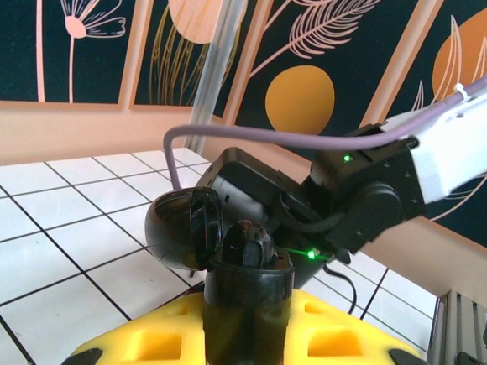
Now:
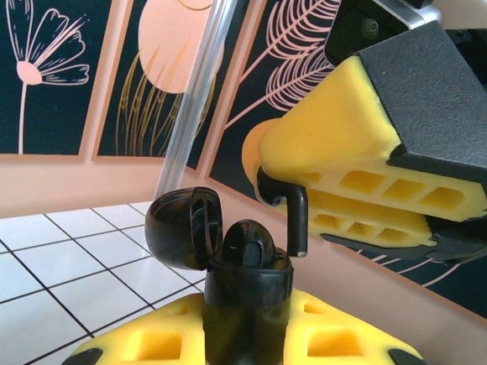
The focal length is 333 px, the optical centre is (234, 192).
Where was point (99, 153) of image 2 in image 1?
[135, 102]
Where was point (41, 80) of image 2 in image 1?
[85, 34]
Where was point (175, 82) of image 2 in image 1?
[201, 33]
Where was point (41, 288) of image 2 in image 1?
[101, 213]
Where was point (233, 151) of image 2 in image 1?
[257, 99]
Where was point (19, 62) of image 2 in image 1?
[67, 17]
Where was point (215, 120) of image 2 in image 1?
[240, 69]
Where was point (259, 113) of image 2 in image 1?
[282, 61]
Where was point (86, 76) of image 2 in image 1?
[122, 29]
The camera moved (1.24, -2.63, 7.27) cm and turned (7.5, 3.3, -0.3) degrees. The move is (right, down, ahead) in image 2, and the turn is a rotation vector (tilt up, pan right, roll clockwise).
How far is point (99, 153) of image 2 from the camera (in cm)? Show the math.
Same point in image 1: (135, 102)
Lens distortion: small
Without the rotation = (135, 102) rotated by (-7.5, -3.3, 0.3) degrees = (117, 146)
Disparity in x = 117 - 99 = 18 px
Pixels from centre = 117 - 234 = -117 px
Depth = (focal length * move right - pixels from centre * move ahead) / disparity = (333 * 1.24 - (-117) * 7.27) / 18 = (412.92 - (-850.59)) / 18 = 1263.51 / 18 = 70.2 cm
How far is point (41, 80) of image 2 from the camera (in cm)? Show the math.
Same point in image 1: (85, 34)
Lens distortion: small
Without the rotation = (85, 34) rotated by (-7.5, -3.3, 0.3) degrees = (71, 80)
Disparity in x = 71 - 41 = 30 px
Pixels from centre = 71 - 234 = -163 px
Depth = (focal length * move right - pixels from centre * move ahead) / disparity = (333 * 1.24 - (-163) * 7.27) / 30 = (412.92 - (-1185.01)) / 30 = 1597.93 / 30 = 53.3 cm
